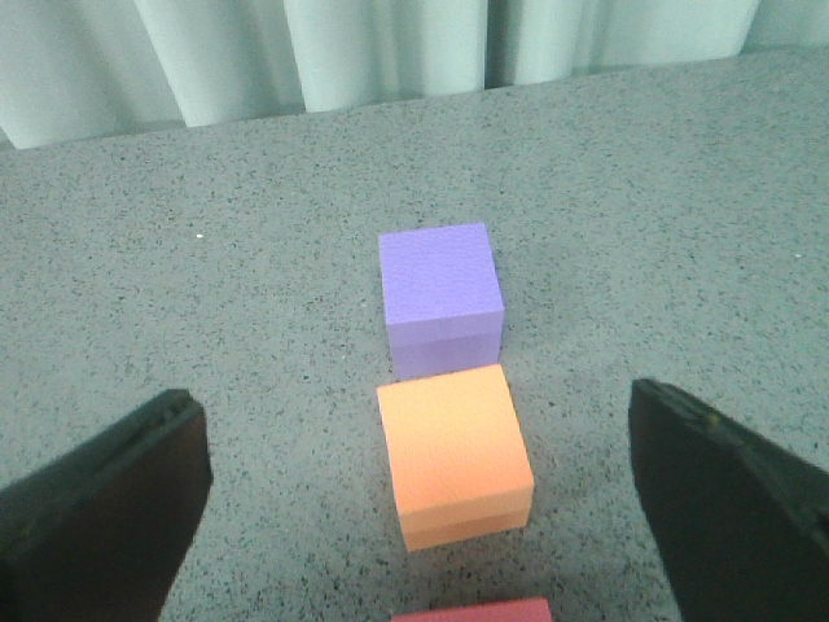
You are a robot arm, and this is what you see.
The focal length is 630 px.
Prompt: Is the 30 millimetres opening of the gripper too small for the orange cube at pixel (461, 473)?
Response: Yes.

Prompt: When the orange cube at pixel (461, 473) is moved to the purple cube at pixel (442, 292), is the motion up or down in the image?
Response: Up.

